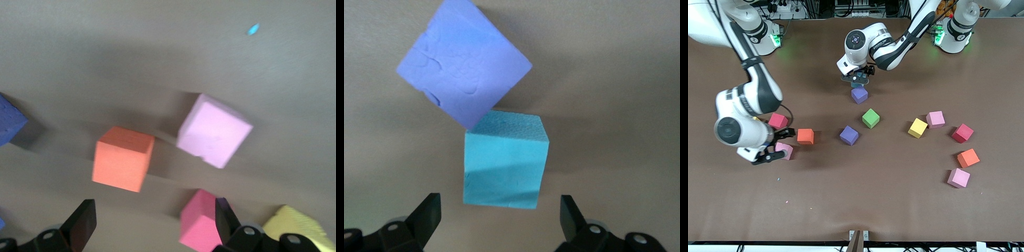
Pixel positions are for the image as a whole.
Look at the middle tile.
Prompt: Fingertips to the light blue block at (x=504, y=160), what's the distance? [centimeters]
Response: About 4.6 centimeters.

